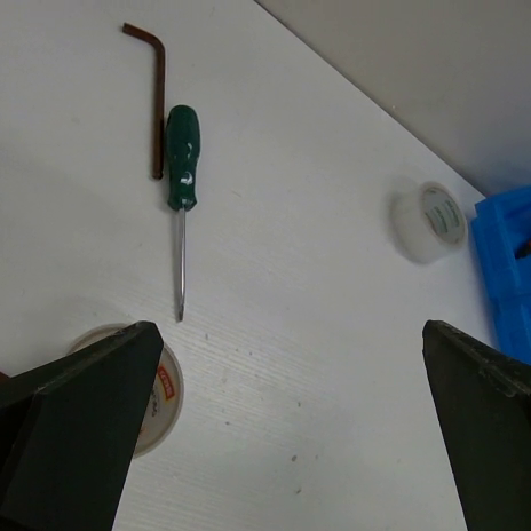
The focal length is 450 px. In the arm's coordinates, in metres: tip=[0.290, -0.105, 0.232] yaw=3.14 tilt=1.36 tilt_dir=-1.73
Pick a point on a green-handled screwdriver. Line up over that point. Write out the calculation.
Green-handled screwdriver: at (183, 128)
Spot straight below the gripper: (115, 410)
Gap right in the image ≈ 0.012 m
Gap up in the image ≈ 0.238 m
Image right, in the arm's axes = (cos(yaw), sin(yaw)) = (cos(3.14), sin(3.14)) = (-1.000, 0.002)
Image up, in the arm's axes = (-sin(yaw), cos(yaw)) = (-0.002, -1.000)
Move = gap right * image right + gap up * image up = 0.012 * (-1.000, 0.002) + 0.238 * (-0.002, -1.000) = (-0.012, -0.238) m
Goal = tip + move = (0.290, -0.105) + (-0.012, -0.238) = (0.278, -0.343) m
Distance to move = sqrt((-0.012)^2 + (-0.238)^2) = 0.238 m
Lined up before moving (within 0.02 m)? 0.238 >= 0.02, so no
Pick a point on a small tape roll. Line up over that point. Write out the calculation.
Small tape roll: at (441, 239)
Spot straight below the gripper: (115, 410)
Gap right in the image ≈ 0.334 m
Gap up in the image ≈ 0.221 m
Image right, in the arm's axes = (cos(yaw), sin(yaw)) = (cos(3.14), sin(3.14)) = (-1.000, 0.002)
Image up, in the arm's axes = (-sin(yaw), cos(yaw)) = (-0.002, -1.000)
Move = gap right * image right + gap up * image up = 0.334 * (-1.000, 0.002) + 0.221 * (-0.002, -1.000) = (-0.334, -0.220) m
Goal = tip + move = (0.290, -0.105) + (-0.334, -0.220) = (-0.044, -0.325) m
Distance to move = sqrt((-0.334)^2 + (-0.220)^2) = 0.400 m
Lined up before moving (within 0.02 m)? 0.400 >= 0.02, so no
